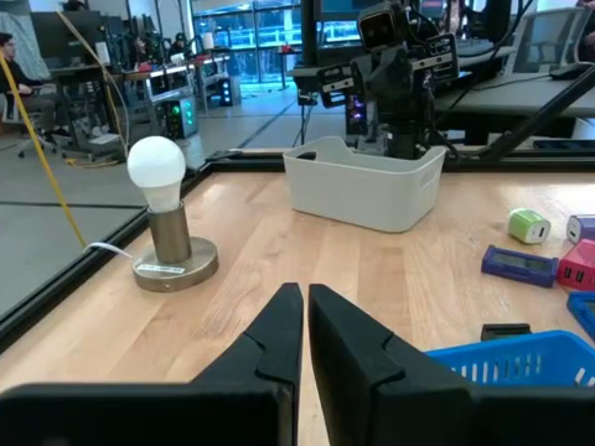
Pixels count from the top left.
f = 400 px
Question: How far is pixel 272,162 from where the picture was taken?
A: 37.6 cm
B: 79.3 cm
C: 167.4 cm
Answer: B: 79.3 cm

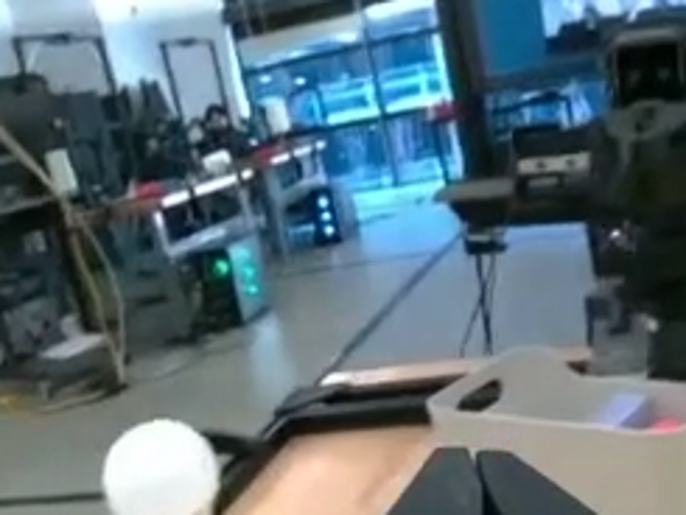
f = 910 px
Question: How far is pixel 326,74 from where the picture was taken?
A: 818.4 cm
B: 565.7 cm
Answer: B: 565.7 cm

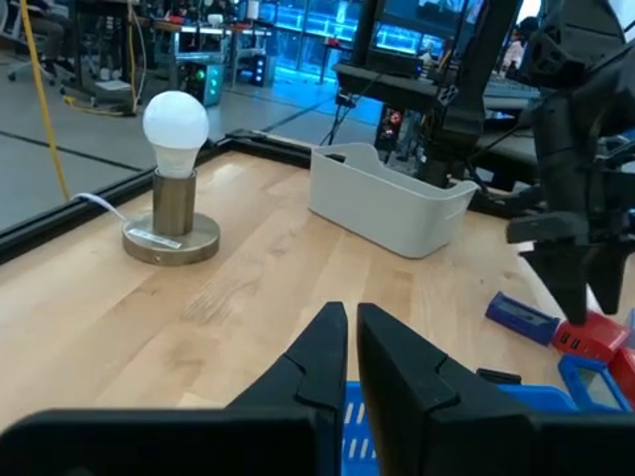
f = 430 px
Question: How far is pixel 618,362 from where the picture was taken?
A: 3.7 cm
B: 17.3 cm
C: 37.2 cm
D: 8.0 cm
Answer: C: 37.2 cm

